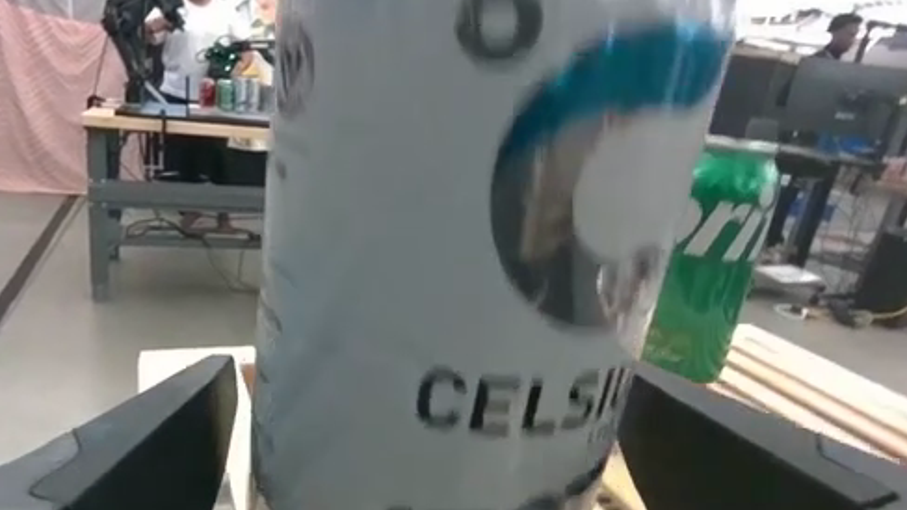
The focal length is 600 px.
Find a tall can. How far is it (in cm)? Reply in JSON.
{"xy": [473, 214], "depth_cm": 6.6}
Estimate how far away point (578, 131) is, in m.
0.06
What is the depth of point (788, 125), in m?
3.78
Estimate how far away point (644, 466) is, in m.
0.10
